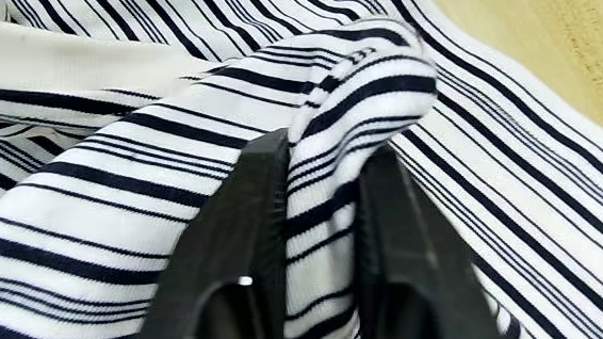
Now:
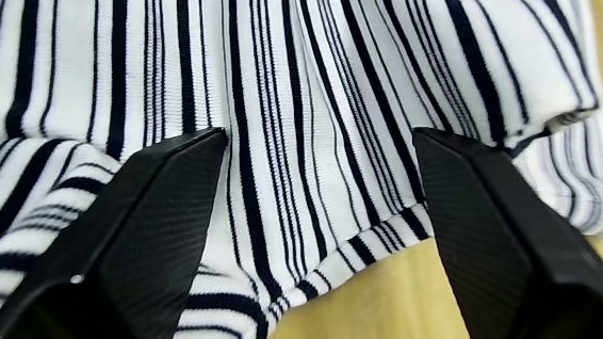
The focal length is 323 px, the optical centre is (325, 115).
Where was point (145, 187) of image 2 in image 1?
on the gripper
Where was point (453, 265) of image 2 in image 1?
on the gripper
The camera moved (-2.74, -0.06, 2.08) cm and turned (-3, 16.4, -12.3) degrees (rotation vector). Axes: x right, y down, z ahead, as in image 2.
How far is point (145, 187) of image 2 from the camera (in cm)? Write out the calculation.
Match in image 1: it moves with the camera, so can't triangulate
Depth ~ 6.3 cm
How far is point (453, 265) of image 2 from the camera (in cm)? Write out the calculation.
Match in image 1: it moves with the camera, so can't triangulate
Depth ~ 7.6 cm
